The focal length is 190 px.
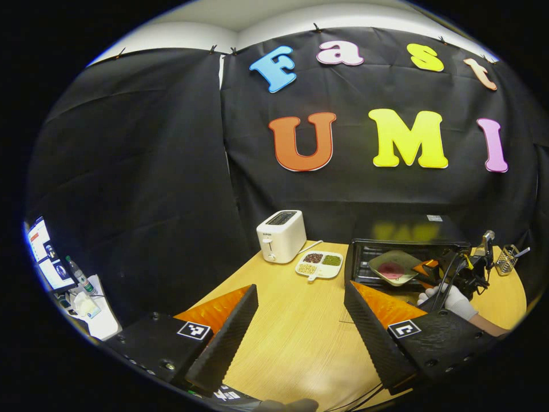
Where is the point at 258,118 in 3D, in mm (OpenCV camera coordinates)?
(-84, -443, 737)

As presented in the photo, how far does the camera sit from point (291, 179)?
30.50 inches

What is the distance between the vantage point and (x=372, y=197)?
0.638 metres

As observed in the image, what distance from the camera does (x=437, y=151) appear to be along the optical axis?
458mm

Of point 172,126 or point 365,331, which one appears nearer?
point 365,331

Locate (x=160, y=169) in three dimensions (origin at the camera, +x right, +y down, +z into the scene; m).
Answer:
(-0.455, -0.164, 0.606)

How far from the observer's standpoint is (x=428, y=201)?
0.522 m

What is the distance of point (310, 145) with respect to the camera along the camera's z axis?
0.699 m

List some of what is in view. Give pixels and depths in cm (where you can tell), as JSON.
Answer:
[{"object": "divided dish", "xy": [320, 265], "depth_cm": 54.6}, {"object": "metal grater", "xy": [506, 258]}, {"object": "wooden table", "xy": [293, 343], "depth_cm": 29.1}, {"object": "white toaster", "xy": [281, 236], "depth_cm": 57.9}, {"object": "electric oven", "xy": [408, 248], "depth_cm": 30.9}]

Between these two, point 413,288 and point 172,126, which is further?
point 172,126

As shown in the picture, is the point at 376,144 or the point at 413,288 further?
the point at 376,144

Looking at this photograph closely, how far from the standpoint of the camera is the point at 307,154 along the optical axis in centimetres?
71.6

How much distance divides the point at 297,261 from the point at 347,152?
505 millimetres

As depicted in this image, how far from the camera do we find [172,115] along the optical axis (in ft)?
1.913

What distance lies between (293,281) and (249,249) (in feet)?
1.644

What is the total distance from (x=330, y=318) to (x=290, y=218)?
0.407m

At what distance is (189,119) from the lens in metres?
0.639

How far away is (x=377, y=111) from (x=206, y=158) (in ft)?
2.418
